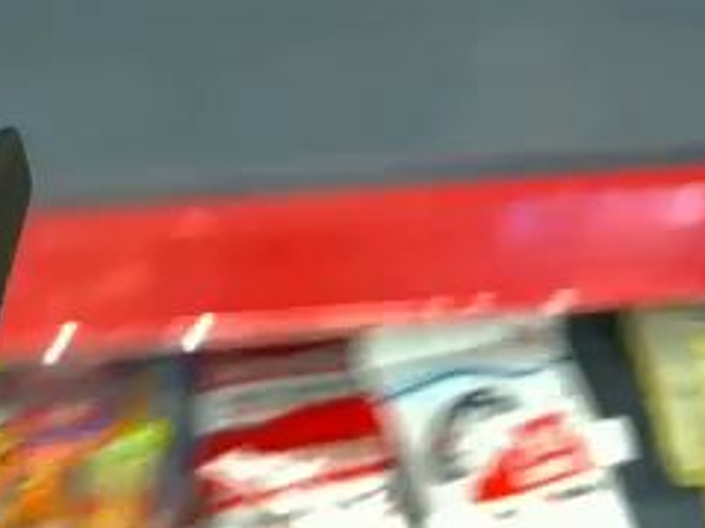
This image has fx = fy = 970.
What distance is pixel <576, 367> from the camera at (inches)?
About 29.0 in.
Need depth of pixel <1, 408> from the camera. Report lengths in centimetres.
Close to 66.1 cm.
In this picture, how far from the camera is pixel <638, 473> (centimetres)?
Close to 68.2 cm.
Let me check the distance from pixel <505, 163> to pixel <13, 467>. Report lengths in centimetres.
Roughly 47.8 cm.
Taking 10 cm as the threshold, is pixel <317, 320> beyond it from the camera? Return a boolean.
true
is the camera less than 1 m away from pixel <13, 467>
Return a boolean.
true
